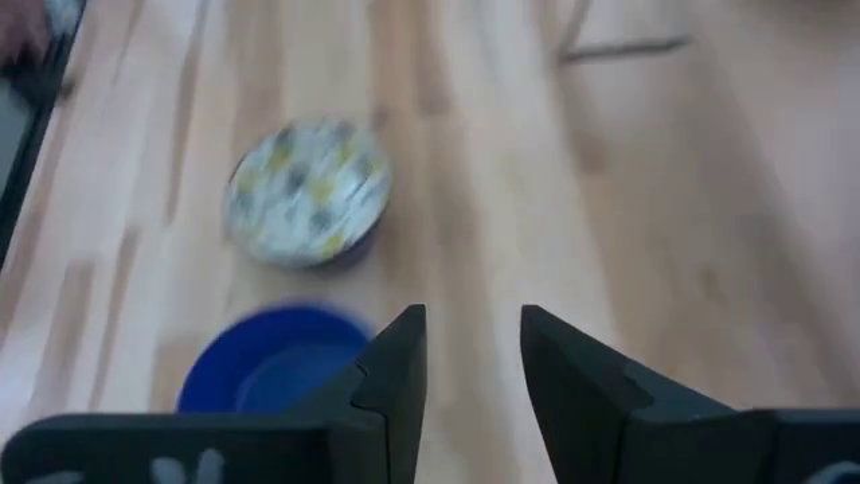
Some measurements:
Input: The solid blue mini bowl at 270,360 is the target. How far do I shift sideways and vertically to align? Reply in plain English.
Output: Before approaching the solid blue mini bowl at 270,360, the arm must first move 0.115 m left and 0.115 m down.
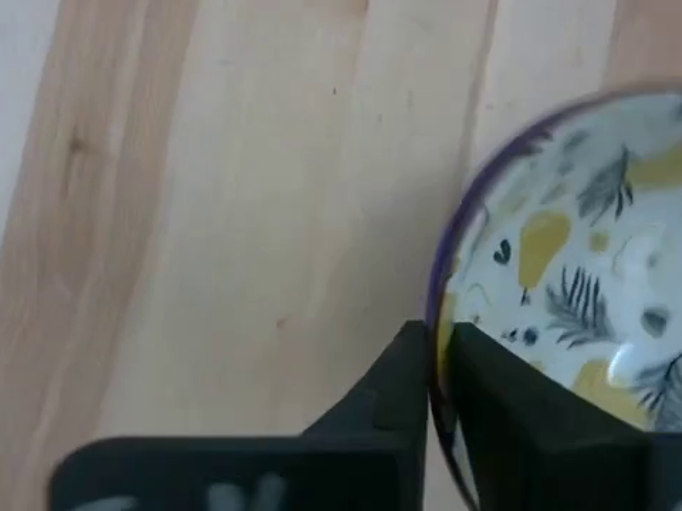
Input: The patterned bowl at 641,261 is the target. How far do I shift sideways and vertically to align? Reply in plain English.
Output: Before approaching the patterned bowl at 641,261, the arm must first move 0.059 m right and 0.009 m up.
